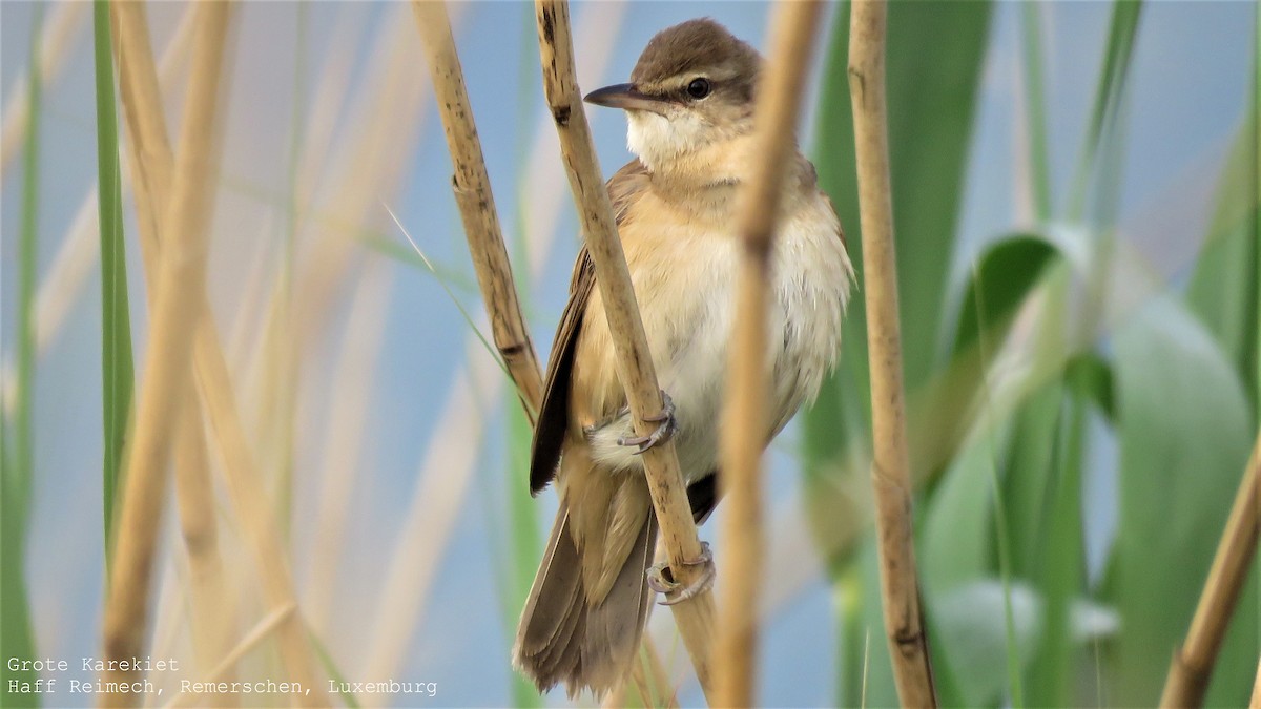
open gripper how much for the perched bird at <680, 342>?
6.5 cm, roughly.
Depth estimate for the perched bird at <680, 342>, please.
Depth: 43.1 cm.
